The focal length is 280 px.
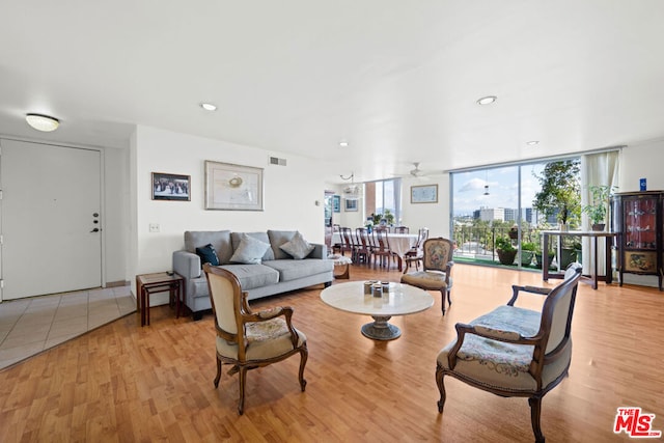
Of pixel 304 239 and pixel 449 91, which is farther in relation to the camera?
pixel 304 239

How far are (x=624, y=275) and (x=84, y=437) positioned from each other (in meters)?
7.31

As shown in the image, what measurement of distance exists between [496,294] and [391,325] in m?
2.31

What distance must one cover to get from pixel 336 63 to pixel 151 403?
2785 millimetres

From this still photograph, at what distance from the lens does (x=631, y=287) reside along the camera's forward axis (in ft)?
15.1

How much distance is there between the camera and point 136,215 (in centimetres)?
377

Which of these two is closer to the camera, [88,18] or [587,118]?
[88,18]

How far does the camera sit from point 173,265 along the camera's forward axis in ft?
12.5

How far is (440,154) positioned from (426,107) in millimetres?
2527

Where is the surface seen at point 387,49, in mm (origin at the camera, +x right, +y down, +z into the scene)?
(409, -1268, 2047)

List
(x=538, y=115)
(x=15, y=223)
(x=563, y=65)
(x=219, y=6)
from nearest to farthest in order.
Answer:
(x=219, y=6) < (x=563, y=65) < (x=538, y=115) < (x=15, y=223)

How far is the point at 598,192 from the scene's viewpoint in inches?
199

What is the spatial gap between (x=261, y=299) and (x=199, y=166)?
225 cm

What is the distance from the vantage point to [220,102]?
9.91 ft

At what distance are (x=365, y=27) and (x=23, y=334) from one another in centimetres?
429

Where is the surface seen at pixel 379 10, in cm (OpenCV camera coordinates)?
(28, -126, 166)

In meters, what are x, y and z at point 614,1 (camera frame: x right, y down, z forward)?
(1.63, -1.27, 1.60)

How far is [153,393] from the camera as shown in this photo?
1.93 m

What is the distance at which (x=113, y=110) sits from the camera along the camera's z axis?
320 cm

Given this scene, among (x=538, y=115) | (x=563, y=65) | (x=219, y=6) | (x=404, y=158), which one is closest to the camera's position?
(x=219, y=6)

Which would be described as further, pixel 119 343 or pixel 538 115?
pixel 538 115

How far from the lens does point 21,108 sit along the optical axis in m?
3.10

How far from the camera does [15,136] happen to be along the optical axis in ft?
13.3
